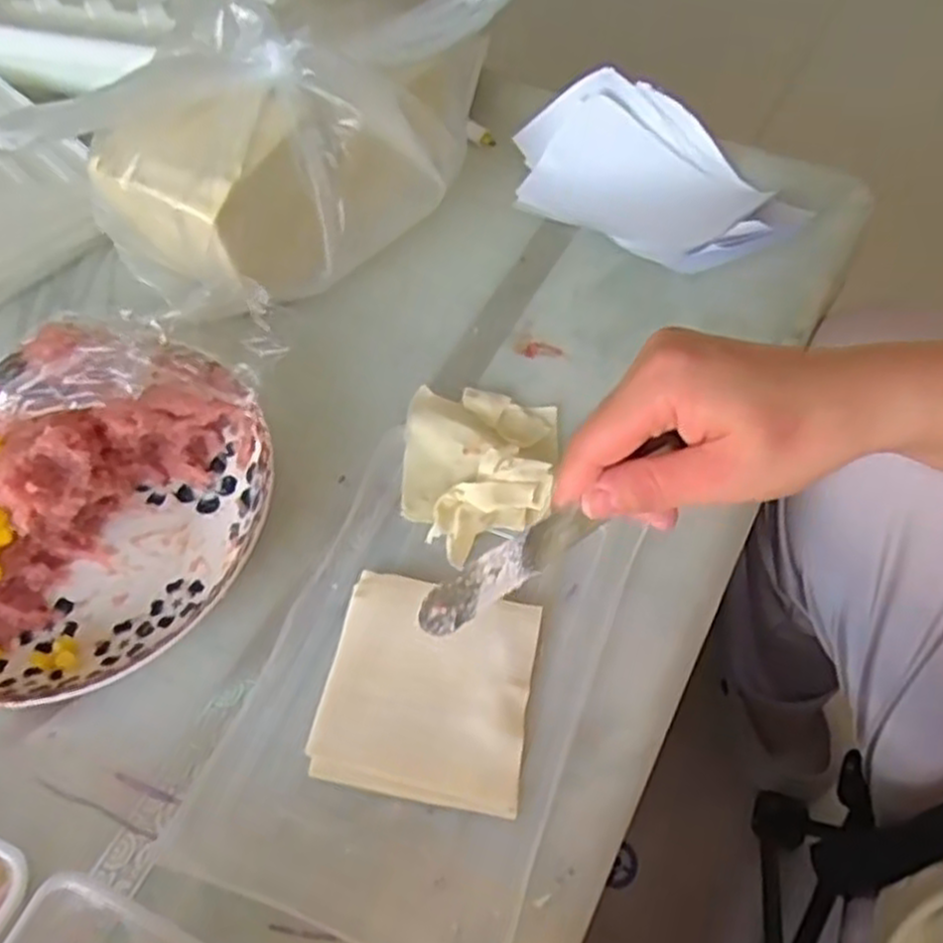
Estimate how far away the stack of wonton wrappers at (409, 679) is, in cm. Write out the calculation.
Edges: (323, 687), (525, 732)
Physical size ~ 9.2 cm
Apparent size = sqrt((525 - 323)**2 + (732 - 687)**2) = 207 px
Focal length ~ 790 px
Distance = focal length * physical size / apparent size = 790 * 9.2 / 207 = 35.1 cm
